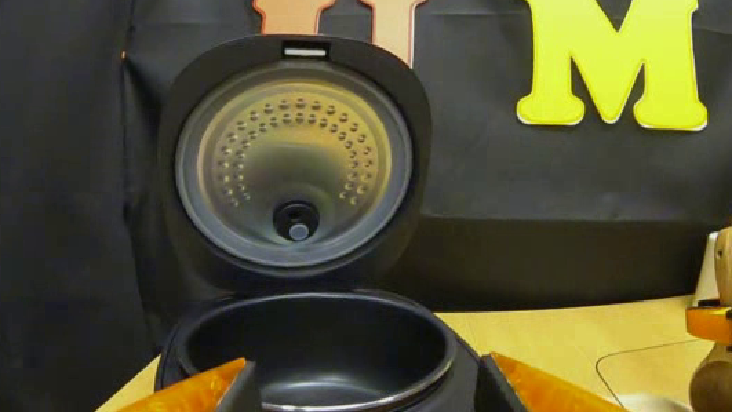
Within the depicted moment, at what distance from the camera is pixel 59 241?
646 millimetres

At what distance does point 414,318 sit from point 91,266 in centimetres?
66.4

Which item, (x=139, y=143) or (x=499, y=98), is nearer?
(x=499, y=98)

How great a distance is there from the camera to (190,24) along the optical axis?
2.362 feet

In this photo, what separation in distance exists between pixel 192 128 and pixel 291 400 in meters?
0.277

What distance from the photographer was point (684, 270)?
2.064ft

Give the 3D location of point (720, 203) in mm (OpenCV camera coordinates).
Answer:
(600, 4, 563)

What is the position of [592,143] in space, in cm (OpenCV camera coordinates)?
(35.3, -10.6, 61.1)

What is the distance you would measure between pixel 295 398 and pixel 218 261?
158 mm

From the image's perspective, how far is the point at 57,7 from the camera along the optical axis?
22.45 inches

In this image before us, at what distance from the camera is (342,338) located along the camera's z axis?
38.1cm

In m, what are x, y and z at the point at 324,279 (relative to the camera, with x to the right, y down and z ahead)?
(-0.038, 0.076, 0.394)

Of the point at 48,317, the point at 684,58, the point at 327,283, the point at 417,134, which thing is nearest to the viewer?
the point at 417,134

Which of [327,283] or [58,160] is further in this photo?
[58,160]

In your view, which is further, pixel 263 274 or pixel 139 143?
pixel 139 143

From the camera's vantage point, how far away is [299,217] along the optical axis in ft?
1.233

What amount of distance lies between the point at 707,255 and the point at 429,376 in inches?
23.63

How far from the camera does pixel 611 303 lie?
0.672m

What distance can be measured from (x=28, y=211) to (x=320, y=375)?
1.977 ft

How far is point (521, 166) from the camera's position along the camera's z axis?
64.1 centimetres

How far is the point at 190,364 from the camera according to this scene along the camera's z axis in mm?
241

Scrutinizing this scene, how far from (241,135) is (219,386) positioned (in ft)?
0.807

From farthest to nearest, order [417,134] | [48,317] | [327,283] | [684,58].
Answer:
[48,317], [684,58], [327,283], [417,134]
